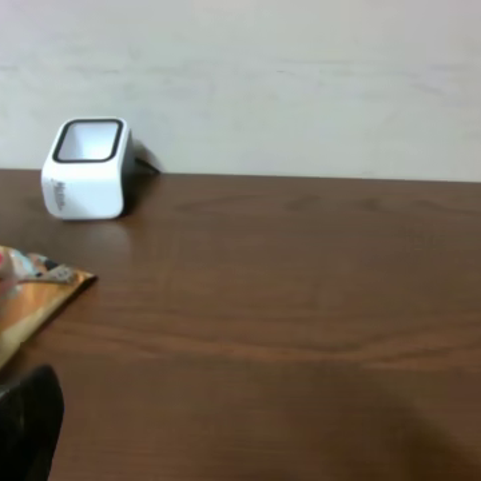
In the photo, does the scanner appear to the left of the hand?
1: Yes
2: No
1
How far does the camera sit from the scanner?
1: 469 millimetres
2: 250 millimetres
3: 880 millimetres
1
